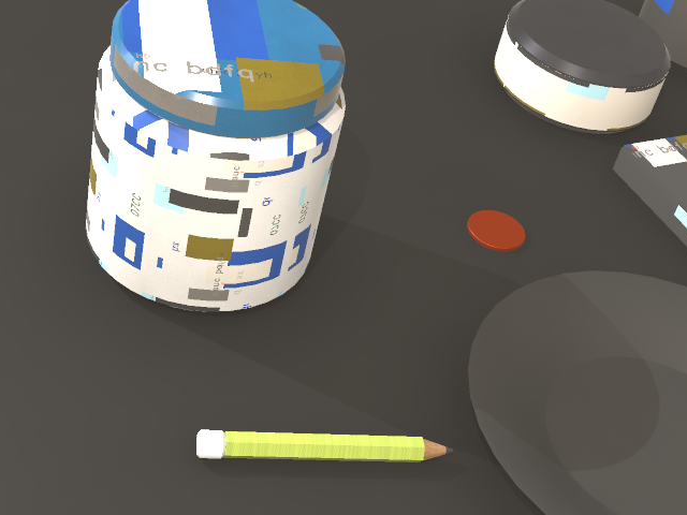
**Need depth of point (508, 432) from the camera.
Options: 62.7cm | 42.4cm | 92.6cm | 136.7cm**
42.4cm

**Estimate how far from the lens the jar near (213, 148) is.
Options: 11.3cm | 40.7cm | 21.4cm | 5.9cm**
40.7cm

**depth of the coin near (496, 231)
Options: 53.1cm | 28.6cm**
53.1cm

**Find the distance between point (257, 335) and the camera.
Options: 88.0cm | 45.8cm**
45.8cm

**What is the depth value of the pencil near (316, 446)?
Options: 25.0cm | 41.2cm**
41.2cm

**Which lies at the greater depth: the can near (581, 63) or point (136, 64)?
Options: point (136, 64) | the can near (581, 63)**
the can near (581, 63)

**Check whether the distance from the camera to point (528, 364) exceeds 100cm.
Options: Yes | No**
No

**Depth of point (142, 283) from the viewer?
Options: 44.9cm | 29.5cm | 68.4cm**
44.9cm

